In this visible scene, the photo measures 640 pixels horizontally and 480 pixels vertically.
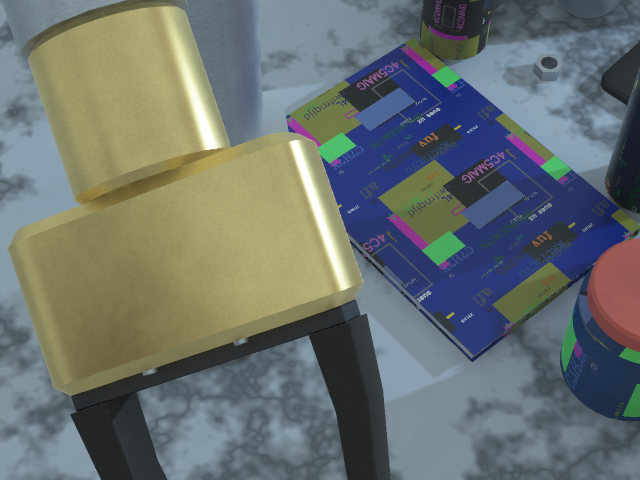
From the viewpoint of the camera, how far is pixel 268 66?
92.9 centimetres

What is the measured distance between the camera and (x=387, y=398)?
0.76m

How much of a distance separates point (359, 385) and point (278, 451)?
1.204 ft

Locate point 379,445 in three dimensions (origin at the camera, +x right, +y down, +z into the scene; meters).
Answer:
(0.020, 0.068, 0.397)

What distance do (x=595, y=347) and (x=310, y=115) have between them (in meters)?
0.29

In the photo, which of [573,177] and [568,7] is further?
[568,7]

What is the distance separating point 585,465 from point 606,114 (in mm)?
289

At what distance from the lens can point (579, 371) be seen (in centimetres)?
73.7

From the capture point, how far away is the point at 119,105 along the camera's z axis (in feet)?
1.27

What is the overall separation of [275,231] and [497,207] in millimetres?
478

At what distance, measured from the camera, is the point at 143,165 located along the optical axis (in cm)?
38.6

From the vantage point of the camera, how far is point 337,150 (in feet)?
2.85

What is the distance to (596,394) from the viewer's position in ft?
2.42

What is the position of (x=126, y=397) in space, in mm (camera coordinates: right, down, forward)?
(-68, 56, 425)

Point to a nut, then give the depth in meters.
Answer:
[546,72], 0.912 meters

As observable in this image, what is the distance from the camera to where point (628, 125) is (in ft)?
2.61

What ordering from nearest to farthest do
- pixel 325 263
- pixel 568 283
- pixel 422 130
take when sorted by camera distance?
1. pixel 325 263
2. pixel 568 283
3. pixel 422 130

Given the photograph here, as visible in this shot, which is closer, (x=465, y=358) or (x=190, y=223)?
(x=190, y=223)
